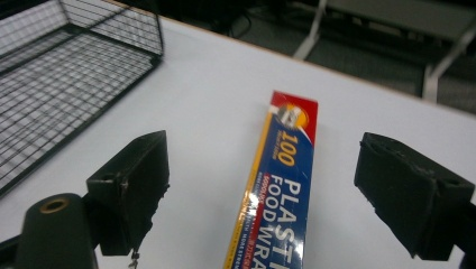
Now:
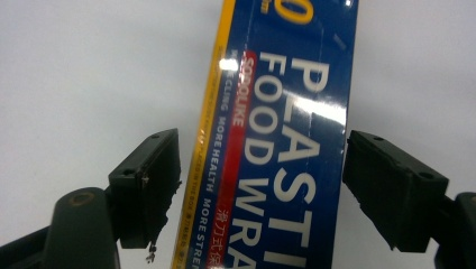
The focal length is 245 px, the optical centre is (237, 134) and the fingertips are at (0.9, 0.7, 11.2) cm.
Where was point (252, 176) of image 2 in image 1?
[266, 226]
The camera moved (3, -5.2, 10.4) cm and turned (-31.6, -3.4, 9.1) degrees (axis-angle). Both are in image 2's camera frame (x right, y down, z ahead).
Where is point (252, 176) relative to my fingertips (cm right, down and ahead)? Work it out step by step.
Same point in image 1: (266, 226)
Lens distortion: small
Without the rotation = (266, 226) rotated by (31.6, 3.4, -9.1) degrees = (283, 80)
Parallax in y = 80 - 176 = -96 px
Pixels from centre = 80 - 134 = -54 px
Depth = (focal length · move down - pixels from centre · move ahead) / parallax = (245 · (-5.2) - (-54) · 10.4) / (-96) = (-1274 - (-561.6)) / (-96) = -712.4 / (-96) = 7.4 cm
Right of the camera = (x - centre x) · depth / focal length = (252 - 237) · 7.4 / 245 = 0.5 cm
Down from the camera = (y - centre y) · depth / focal length = (176 - 134) · 7.4 / 245 = 1.3 cm
Offset = (right, down, depth) - fingertips = (0.5, 1.3, 7.4) - (0.9, 0.7, 11.2) = (-0.4, 0.6, -3.8) cm
Between the fingers? maybe
